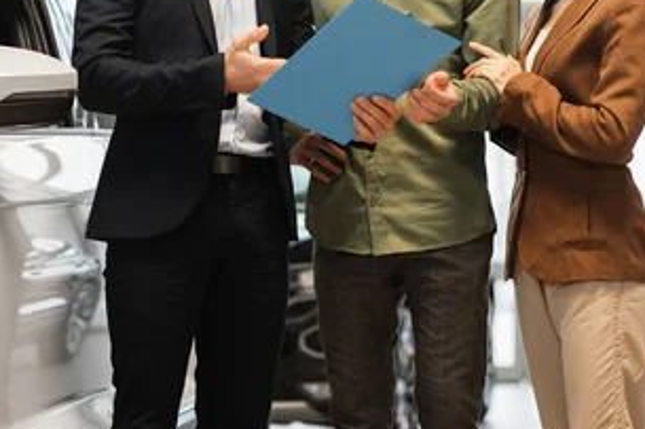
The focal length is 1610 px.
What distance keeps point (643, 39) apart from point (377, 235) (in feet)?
2.03

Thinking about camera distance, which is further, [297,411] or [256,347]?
[297,411]

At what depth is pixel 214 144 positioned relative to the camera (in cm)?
290

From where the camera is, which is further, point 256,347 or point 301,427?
point 301,427

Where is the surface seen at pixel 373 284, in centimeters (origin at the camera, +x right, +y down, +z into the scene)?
(10, 13, 313)

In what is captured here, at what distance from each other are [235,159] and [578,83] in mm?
649

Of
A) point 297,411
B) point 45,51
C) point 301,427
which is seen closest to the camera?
point 45,51

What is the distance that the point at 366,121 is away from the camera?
2.85 m

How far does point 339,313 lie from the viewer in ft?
10.3

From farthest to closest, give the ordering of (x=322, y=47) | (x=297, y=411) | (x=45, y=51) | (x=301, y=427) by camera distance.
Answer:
(x=301, y=427)
(x=297, y=411)
(x=45, y=51)
(x=322, y=47)

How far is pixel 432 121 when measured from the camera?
9.59 ft

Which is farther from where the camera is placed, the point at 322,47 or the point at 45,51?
the point at 45,51

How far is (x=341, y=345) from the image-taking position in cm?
315

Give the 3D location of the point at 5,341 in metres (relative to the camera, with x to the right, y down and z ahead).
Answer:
(-0.55, 0.22, 2.79)

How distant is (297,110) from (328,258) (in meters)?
0.49

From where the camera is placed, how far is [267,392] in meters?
3.08

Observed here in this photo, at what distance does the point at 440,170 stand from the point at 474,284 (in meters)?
0.23

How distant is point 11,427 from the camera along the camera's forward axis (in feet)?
9.31

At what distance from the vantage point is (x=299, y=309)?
6134 mm

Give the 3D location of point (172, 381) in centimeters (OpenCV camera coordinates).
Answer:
(-27, 30, 290)

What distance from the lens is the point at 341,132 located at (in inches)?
113

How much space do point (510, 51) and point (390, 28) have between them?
0.49 meters

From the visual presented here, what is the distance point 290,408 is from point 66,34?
284cm
